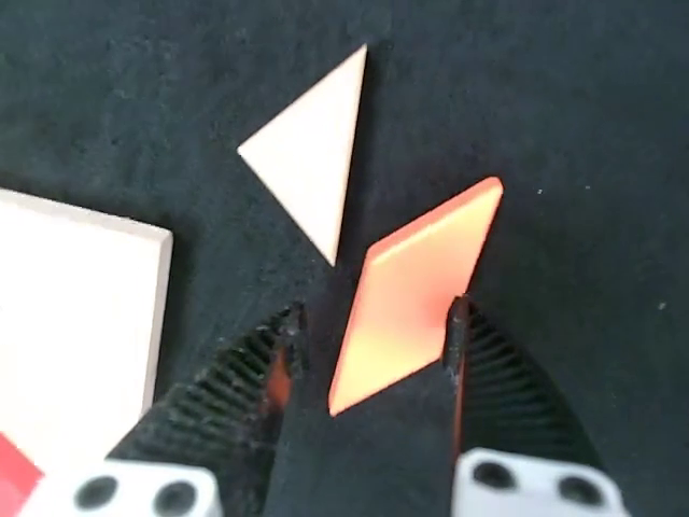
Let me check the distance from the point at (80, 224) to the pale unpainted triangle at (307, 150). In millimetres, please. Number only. 60
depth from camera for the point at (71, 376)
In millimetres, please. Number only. 140
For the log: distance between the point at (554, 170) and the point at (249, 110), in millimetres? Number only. 76
